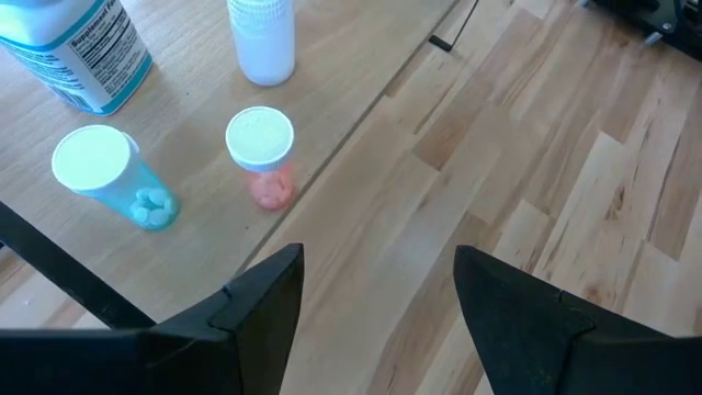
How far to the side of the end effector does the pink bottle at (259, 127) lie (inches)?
1.9 to the left

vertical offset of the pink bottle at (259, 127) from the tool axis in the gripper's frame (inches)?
1.3 up

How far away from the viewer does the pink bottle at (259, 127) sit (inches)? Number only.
5.5

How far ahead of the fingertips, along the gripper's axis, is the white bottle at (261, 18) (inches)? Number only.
3.8

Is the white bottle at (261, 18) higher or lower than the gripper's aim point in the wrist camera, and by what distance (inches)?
3.2 up

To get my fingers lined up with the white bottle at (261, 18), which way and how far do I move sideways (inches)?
2.2 to the left

